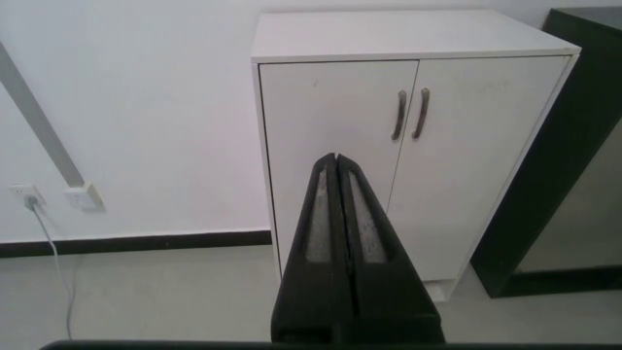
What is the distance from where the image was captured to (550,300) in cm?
98.1

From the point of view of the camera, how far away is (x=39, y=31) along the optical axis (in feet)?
2.11

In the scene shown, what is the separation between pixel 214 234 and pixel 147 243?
0.744ft

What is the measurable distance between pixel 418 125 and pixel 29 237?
122.4cm

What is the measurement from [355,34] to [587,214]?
700 mm

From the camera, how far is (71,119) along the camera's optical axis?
2.511 feet

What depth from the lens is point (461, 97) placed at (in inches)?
20.24

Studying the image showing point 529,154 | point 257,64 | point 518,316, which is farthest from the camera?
point 518,316

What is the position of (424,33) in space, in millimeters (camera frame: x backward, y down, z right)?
(-534, -246, 191)

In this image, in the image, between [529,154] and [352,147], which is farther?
[529,154]

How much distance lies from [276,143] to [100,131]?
0.54 metres

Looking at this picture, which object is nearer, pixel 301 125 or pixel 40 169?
pixel 301 125

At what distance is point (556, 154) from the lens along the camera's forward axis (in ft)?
2.27

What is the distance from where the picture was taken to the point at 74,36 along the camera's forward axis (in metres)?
0.65

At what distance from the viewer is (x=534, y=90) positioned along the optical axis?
1.701 feet

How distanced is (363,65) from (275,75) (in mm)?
129

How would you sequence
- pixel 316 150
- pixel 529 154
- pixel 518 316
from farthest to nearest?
pixel 518 316 → pixel 529 154 → pixel 316 150

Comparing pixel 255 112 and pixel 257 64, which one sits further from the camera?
pixel 255 112

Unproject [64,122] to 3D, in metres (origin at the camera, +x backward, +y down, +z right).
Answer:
(-0.771, -0.138, -0.600)

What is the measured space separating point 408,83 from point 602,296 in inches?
41.52

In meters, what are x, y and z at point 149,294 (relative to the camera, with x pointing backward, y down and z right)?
(-0.977, 0.353, -0.498)

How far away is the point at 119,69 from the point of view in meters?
0.70

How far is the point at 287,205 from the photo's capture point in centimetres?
62.4
